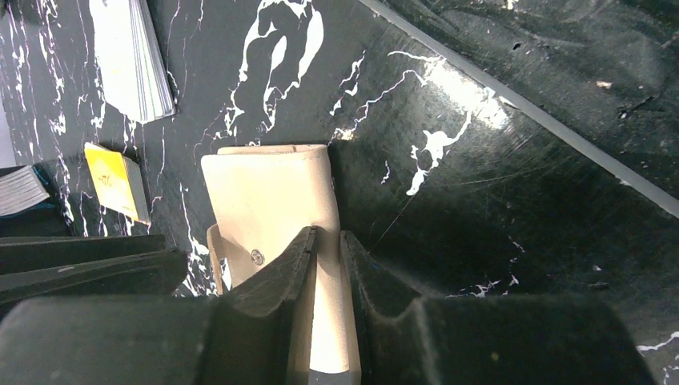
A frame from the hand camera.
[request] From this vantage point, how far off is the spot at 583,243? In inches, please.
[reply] 3.8 inches or so.
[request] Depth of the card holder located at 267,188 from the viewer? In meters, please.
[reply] Around 0.154 meters.
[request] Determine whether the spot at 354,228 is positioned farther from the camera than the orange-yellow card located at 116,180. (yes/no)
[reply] No
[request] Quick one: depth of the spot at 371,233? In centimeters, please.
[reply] 14.3 centimeters from the camera.
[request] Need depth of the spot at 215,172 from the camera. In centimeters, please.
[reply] It's 17.1 centimeters away.
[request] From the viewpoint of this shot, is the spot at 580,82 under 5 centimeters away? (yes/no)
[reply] No
